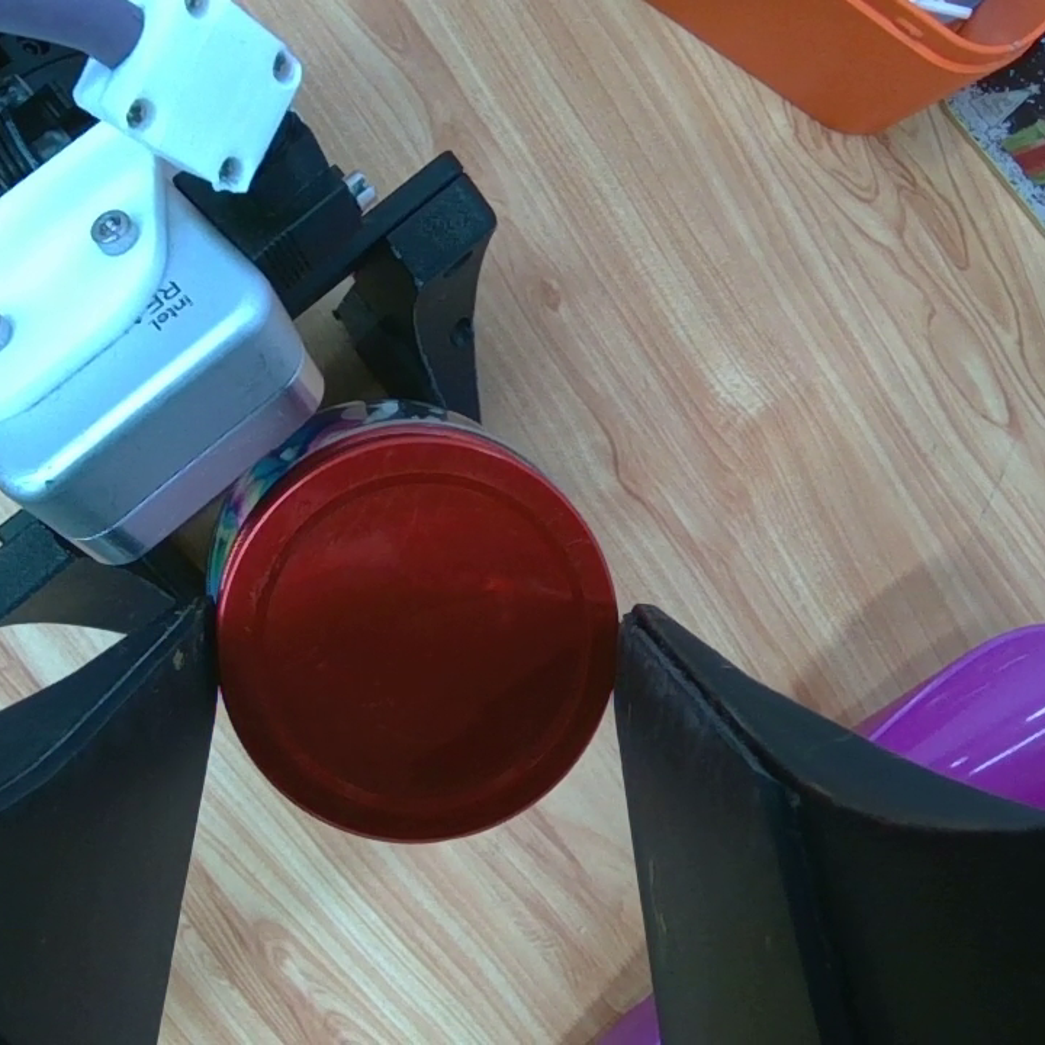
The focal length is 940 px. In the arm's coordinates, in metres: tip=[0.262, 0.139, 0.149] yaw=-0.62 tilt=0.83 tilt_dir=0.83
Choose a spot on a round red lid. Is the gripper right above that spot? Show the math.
Round red lid: at (421, 633)
Where the gripper would land: (405, 626)
Offset right in the picture: about 0.001 m
Offset up in the picture: about 0.001 m
Picture right, in the arm's axes = (cos(yaw), sin(yaw)) = (cos(-0.62), sin(-0.62)) = (0.814, -0.581)
Picture up, in the arm's axes = (-sin(yaw), cos(yaw)) = (0.581, 0.814)
Move = offset right * picture right + offset up * picture up = 0.001 * (0.814, -0.581) + 0.001 * (0.581, 0.814) = (0.001, 0.000) m
Target = tip + move = (0.262, 0.139) + (0.001, 0.000) = (0.263, 0.139) m
Distance to move = sqrt(0.001^2 + 0.000^2) = 0.001 m
Lined up (within 0.02 m)? 0.001 < 0.02, so yes
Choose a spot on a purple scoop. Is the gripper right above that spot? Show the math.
Purple scoop: at (996, 707)
Where the gripper would land: (405, 626)
Offset right in the picture: about 0.175 m
Offset up in the picture: about -0.044 m
Picture right, in the arm's axes = (cos(yaw), sin(yaw)) = (cos(-0.62), sin(-0.62)) = (0.814, -0.581)
Picture up, in the arm's axes = (-sin(yaw), cos(yaw)) = (0.581, 0.814)
Move = offset right * picture right + offset up * picture up = 0.175 * (0.814, -0.581) + (-0.044) * (0.581, 0.814) = (0.117, -0.137) m
Target = tip + move = (0.262, 0.139) + (0.117, -0.137) = (0.379, 0.002) m
Distance to move = sqrt(0.117^2 + (-0.137)^2) = 0.180 m
Lined up (within 0.02 m)? 0.180 >= 0.02, so no
